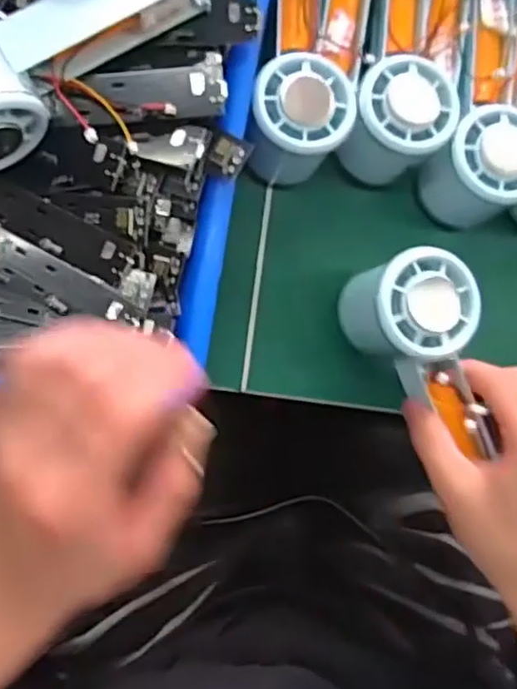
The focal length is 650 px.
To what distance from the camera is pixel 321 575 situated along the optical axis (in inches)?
17.40

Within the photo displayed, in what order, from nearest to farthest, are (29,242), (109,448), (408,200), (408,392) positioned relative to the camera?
(109,448) < (29,242) < (408,392) < (408,200)

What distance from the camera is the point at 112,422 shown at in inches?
9.38

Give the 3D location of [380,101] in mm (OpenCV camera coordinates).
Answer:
(67, -135, 360)

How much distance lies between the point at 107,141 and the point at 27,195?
5.0cm

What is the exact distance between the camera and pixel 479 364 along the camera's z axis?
0.357 meters

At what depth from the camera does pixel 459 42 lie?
1.292ft

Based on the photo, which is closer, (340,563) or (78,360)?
(78,360)

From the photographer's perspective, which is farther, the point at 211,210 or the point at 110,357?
the point at 211,210

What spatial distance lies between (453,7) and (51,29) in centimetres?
23.6

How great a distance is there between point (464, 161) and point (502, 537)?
20.0cm

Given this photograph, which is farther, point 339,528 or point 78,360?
point 339,528

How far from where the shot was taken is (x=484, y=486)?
33.1 cm

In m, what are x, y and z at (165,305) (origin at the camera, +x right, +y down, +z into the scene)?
(-0.051, -0.021, 0.348)

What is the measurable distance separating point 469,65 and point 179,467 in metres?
0.300

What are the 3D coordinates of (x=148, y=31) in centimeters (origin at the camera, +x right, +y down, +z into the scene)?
(-5.3, -15.1, 30.4)

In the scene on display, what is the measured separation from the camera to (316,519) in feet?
1.477

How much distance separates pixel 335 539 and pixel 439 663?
0.311 feet

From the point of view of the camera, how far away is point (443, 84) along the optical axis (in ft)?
1.201

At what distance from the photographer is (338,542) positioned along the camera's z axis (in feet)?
1.459

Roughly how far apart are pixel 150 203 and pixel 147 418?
13.3cm

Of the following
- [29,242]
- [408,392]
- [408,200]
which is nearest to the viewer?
[29,242]

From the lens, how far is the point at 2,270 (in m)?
0.318
